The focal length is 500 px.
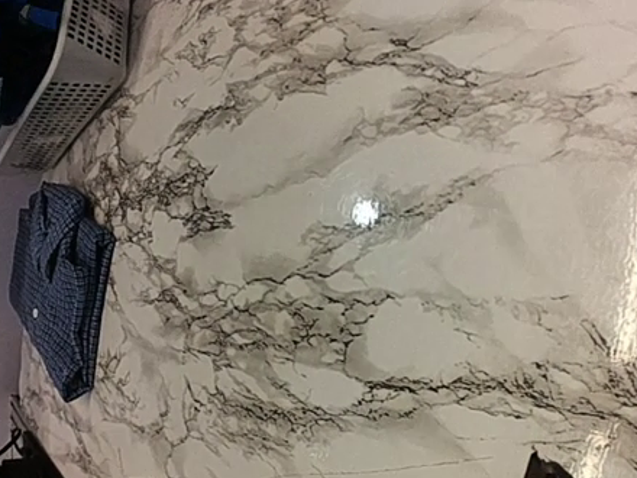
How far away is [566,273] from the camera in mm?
207

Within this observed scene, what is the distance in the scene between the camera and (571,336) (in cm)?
20.2

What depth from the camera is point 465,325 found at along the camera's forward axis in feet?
0.781

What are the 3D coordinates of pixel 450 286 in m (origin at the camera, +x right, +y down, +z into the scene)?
(0.067, 0.024, 0.247)

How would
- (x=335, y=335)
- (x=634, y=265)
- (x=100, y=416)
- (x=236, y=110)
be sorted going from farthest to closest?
(x=100, y=416)
(x=236, y=110)
(x=335, y=335)
(x=634, y=265)

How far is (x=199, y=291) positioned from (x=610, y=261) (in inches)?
11.71

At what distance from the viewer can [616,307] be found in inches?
7.49

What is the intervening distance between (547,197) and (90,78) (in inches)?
19.09

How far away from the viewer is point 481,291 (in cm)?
23.5

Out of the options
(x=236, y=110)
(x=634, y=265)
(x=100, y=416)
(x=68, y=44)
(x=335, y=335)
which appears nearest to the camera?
(x=634, y=265)

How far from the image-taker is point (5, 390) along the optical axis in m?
0.773

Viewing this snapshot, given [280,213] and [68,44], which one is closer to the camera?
[280,213]

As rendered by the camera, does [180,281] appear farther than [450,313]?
Yes

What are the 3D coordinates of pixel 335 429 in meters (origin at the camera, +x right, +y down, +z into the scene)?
(0.010, 0.113, 0.283)

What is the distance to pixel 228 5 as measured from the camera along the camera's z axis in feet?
1.380

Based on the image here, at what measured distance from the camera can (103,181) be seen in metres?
0.548

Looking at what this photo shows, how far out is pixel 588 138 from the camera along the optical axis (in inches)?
8.14

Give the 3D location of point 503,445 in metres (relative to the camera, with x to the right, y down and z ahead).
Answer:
(0.089, 0.099, 0.215)

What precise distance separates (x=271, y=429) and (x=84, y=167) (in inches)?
17.80

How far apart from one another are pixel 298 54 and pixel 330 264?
157mm

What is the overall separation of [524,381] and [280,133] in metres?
0.230

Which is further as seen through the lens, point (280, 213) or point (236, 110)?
point (236, 110)

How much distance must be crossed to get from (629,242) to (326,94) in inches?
8.24
